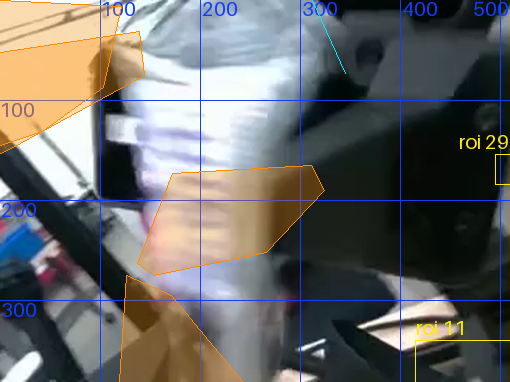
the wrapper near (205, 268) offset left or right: 1.0 cm to the left
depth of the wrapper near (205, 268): 9.6 cm
